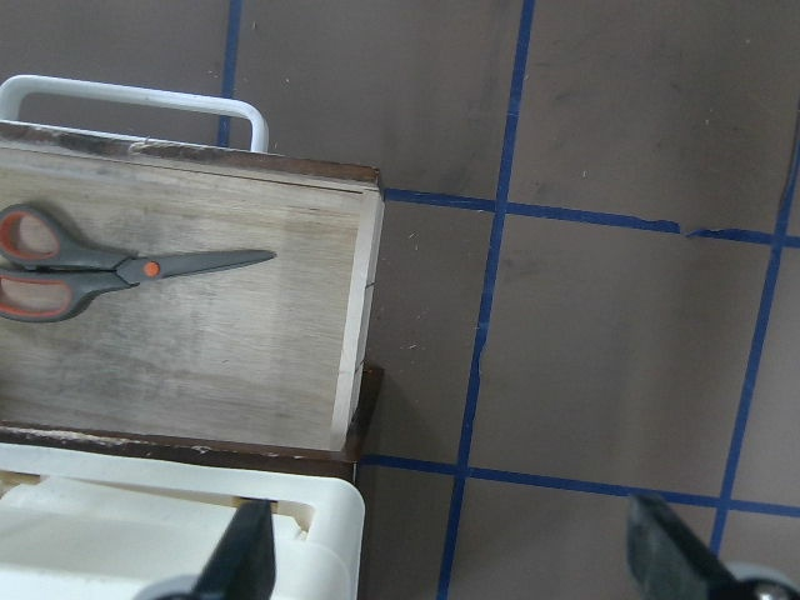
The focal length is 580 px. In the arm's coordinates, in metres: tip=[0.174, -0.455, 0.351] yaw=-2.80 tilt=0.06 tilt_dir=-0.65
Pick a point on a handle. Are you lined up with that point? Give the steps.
Handle: at (31, 296)
Spot straight below the gripper: (433, 345)
Offset right in the image ≈ -0.273 m
Offset up in the image ≈ 0.056 m
Image right, in the arm's axes = (cos(yaw), sin(yaw)) = (cos(-2.80), sin(-2.80)) = (-0.942, -0.335)
Image up, in the arm's axes = (-sin(yaw), cos(yaw)) = (0.335, -0.942)
Move = offset right × image right + offset up × image up = -0.273 × (-0.942, -0.335) + 0.056 × (0.335, -0.942) = (0.276, 0.039) m
Goal = tip + move = (0.174, -0.455) + (0.276, 0.039) = (0.450, -0.416) m
Distance to move = √(0.276² + 0.039²) = 0.279 m
Lined up (within 0.02 m)? 0.279 ≥ 0.02, so no
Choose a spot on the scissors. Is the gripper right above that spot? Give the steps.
Scissors: at (65, 274)
Spot straight below the gripper: (433, 345)
Offset right in the image ≈ -0.242 m
Offset up in the image ≈ 0.070 m
Image right, in the arm's axes = (cos(yaw), sin(yaw)) = (cos(-2.80), sin(-2.80)) = (-0.942, -0.335)
Image up, in the arm's axes = (-sin(yaw), cos(yaw)) = (0.335, -0.942)
Move = offset right × image right + offset up × image up = -0.242 × (-0.942, -0.335) + 0.070 × (0.335, -0.942) = (0.251, 0.015) m
Goal = tip + move = (0.174, -0.455) + (0.251, 0.015) = (0.425, -0.440) m
Distance to move = √(0.251² + 0.015²) = 0.251 m
Lined up (within 0.02 m)? 0.251 ≥ 0.02, so no
